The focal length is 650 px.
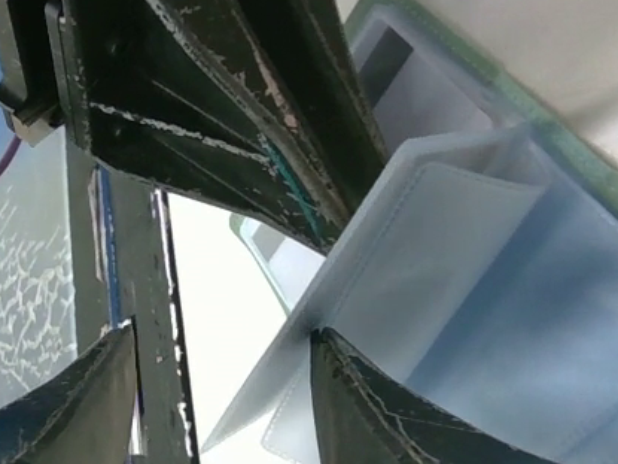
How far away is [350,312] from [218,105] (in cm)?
5.9

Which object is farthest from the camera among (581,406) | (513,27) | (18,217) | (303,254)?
(18,217)

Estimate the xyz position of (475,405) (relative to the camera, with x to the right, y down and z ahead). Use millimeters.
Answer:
(40, 42, 159)

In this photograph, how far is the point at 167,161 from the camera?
6.95 inches

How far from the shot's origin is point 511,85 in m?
0.169

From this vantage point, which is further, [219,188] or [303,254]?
[303,254]

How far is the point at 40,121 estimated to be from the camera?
0.166m

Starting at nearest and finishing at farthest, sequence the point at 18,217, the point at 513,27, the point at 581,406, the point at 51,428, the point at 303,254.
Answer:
the point at 51,428, the point at 581,406, the point at 513,27, the point at 303,254, the point at 18,217

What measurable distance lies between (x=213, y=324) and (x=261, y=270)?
0.131 ft

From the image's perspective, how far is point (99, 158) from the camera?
17.4 centimetres

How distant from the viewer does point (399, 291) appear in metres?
0.152

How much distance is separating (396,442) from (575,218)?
85 millimetres

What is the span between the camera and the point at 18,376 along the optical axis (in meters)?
0.458

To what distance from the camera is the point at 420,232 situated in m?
0.143

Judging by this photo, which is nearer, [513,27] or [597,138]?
[597,138]

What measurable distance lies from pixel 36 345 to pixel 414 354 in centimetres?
34.5

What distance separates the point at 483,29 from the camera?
0.590 ft

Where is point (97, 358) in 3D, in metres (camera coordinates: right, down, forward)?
(-0.039, 0.023, 0.114)

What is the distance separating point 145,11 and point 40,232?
1.130 ft

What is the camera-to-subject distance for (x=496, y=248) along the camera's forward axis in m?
0.159

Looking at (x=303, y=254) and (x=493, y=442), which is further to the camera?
(x=303, y=254)

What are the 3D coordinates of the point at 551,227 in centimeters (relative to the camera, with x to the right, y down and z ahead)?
(5.3, -0.1, 15.1)

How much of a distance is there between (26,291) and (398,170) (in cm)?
41.2
